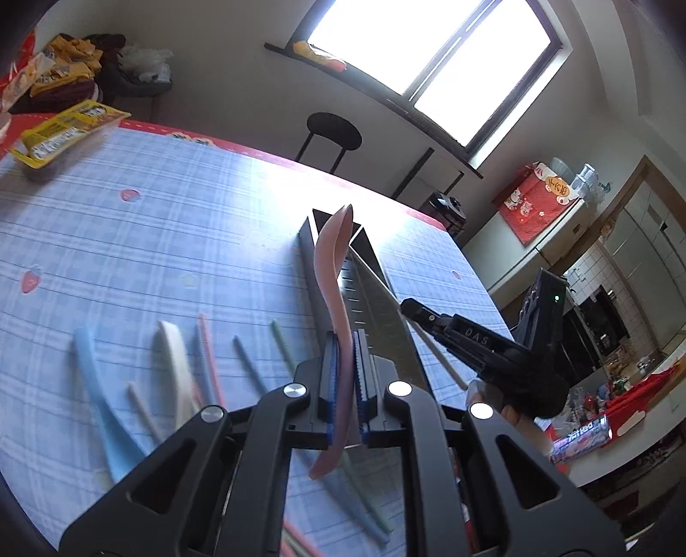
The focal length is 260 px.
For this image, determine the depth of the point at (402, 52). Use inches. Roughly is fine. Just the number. 38
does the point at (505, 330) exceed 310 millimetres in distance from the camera Yes
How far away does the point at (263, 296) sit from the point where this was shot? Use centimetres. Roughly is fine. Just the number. 26
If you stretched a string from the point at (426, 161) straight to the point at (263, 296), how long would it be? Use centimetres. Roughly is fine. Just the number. 148
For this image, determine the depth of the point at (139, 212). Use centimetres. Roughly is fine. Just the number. 22
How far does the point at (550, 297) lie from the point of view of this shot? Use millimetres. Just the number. 169
